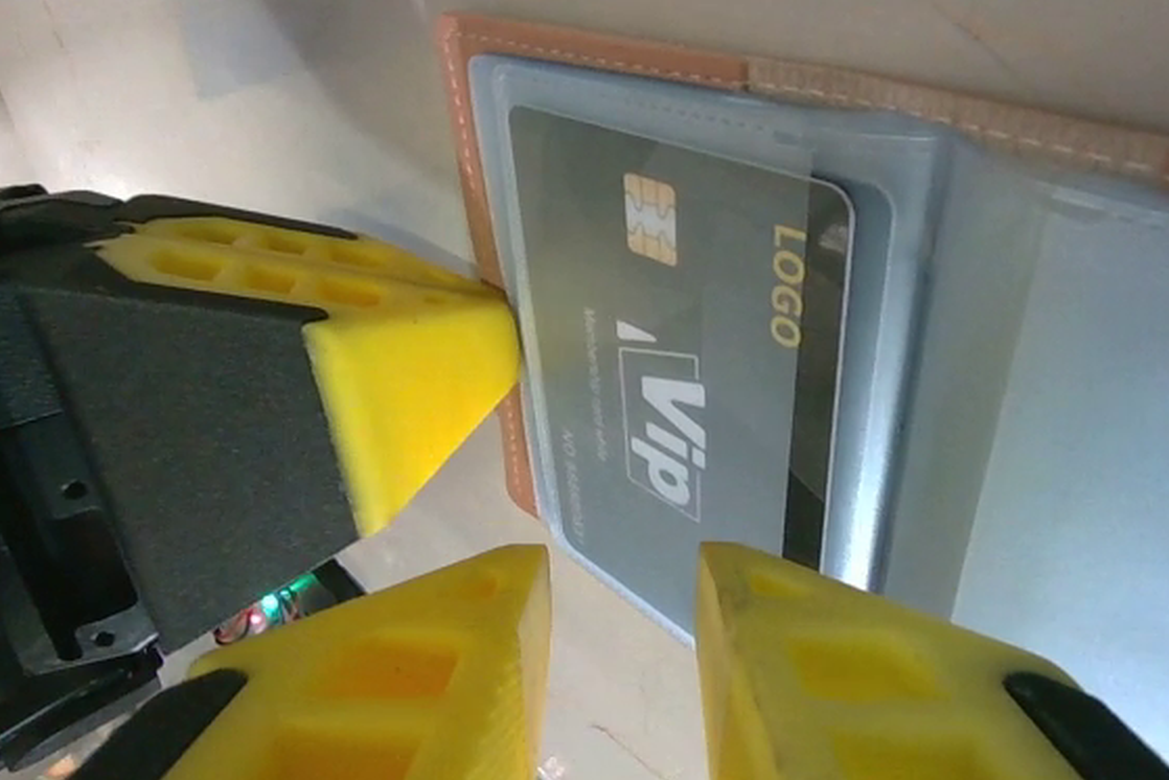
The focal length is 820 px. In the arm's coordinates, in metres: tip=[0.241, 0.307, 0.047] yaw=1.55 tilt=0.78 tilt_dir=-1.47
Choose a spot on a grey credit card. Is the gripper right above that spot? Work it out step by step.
Grey credit card: pixel (670, 377)
Going straight down, the gripper lands at: (752, 477)
Error right in the picture ~ -0.014 m
Error up in the picture ~ 0.009 m
Picture right, in the arm's axes = (cos(yaw), sin(yaw)) = (cos(1.55), sin(1.55)) = (0.021, 1.000)
Picture up, in the arm's axes = (-sin(yaw), cos(yaw)) = (-1.000, 0.021)
Move = error right * picture right + error up * picture up = -0.014 * (0.021, 1.000) + 0.009 * (-1.000, 0.021) = (-0.009, -0.014) m
Goal = tip + move = (0.241, 0.307) + (-0.009, -0.014) = (0.232, 0.293) m
Length of the move = sqrt((-0.009)**2 + (-0.014)**2) = 0.017 m
Lined up (within 0.02 m)? 0.017 < 0.02, so yes
